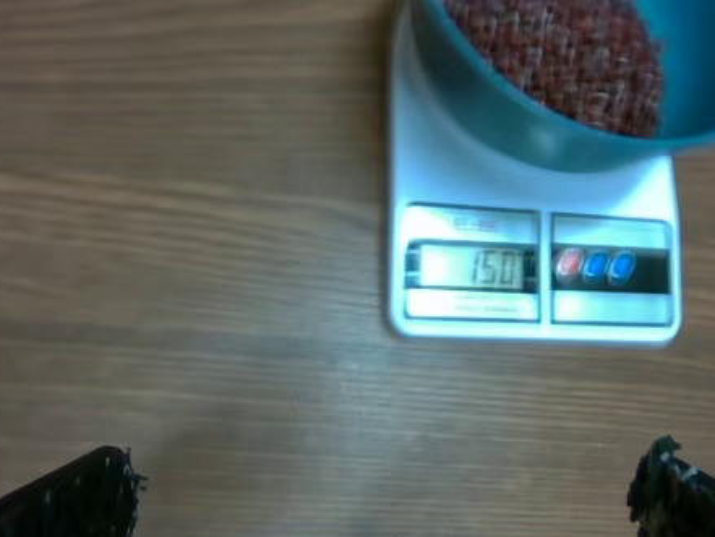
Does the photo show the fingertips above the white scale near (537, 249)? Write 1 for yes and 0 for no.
0

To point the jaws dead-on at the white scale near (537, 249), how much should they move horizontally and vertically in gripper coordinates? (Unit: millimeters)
right: 72 millimeters and down: 22 millimeters

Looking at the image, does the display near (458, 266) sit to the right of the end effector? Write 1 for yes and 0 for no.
1

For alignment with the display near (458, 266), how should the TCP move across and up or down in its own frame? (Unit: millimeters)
right: 32 millimeters and down: 27 millimeters

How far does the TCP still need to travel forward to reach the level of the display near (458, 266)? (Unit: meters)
0.162 meters

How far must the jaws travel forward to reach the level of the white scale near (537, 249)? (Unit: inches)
6.8 inches

